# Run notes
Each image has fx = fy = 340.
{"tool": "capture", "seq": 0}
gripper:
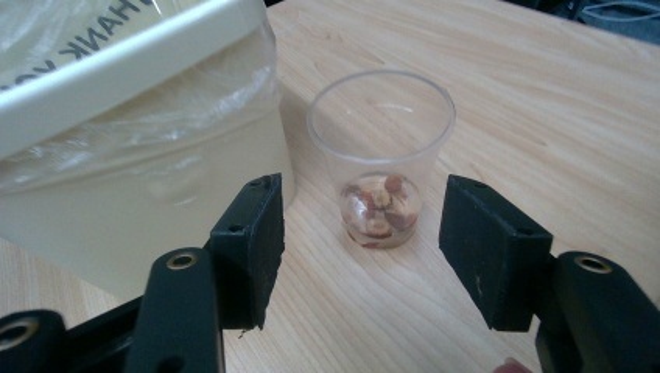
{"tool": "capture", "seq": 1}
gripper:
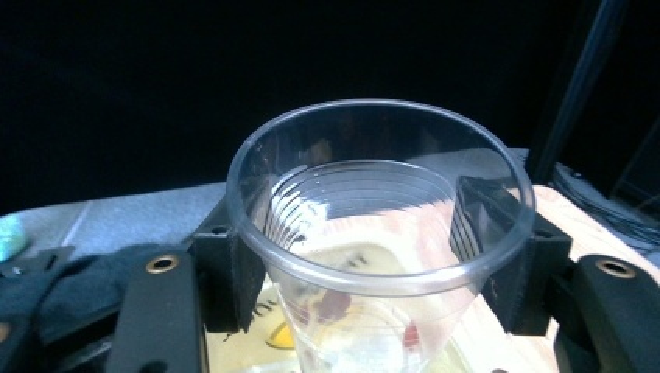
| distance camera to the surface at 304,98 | 1151 mm |
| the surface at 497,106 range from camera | 1368 mm |
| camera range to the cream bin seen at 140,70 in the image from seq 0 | 126 mm |
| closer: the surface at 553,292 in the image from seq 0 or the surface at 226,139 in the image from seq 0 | The surface at 553,292 in the image from seq 0 |
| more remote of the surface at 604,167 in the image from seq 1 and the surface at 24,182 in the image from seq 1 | The surface at 604,167 in the image from seq 1 |
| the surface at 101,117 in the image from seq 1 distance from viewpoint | 1026 mm |
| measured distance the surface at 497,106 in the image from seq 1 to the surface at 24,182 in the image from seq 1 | 1722 mm |
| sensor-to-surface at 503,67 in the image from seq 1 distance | 1268 mm |
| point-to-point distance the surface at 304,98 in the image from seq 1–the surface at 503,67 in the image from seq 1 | 766 mm |
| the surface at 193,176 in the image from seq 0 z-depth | 170 mm |
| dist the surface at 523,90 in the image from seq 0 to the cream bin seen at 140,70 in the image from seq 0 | 310 mm |
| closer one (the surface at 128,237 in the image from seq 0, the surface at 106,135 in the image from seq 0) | The surface at 106,135 in the image from seq 0 |
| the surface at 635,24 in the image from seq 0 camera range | 1415 mm |
